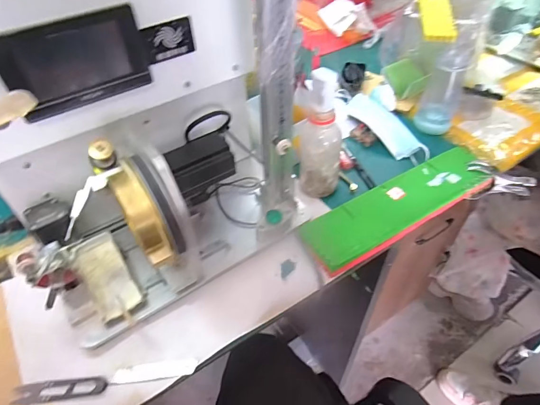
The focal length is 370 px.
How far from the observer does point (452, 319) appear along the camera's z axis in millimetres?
1213

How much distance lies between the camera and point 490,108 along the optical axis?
30.00 inches

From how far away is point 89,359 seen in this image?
44.0 cm

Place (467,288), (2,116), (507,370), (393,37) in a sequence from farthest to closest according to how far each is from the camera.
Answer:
(467,288)
(507,370)
(393,37)
(2,116)

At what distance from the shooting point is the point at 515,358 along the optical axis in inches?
41.64

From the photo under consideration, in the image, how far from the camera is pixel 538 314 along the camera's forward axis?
125.0 cm

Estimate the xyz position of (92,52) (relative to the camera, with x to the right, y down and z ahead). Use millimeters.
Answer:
(-181, -153, 373)

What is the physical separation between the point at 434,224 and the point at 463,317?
1.942 feet

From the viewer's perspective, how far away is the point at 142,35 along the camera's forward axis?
392 mm

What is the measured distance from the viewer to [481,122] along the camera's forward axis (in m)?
0.744

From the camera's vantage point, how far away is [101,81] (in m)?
0.394

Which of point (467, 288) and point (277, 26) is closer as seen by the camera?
point (277, 26)

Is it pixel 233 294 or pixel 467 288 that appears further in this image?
pixel 467 288

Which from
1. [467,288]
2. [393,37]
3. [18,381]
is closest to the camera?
[18,381]

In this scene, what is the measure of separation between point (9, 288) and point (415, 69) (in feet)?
2.783

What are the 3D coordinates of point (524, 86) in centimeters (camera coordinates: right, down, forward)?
(57.5, -26.1, 83.1)

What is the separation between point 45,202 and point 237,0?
0.346 metres

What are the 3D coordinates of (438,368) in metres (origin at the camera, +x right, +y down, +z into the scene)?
(0.501, 0.495, 1.098)

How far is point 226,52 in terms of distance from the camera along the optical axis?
465 mm

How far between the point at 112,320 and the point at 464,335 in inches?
44.54

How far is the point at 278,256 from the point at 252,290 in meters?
0.063

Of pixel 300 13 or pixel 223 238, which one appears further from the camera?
pixel 300 13

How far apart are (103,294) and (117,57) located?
0.289m
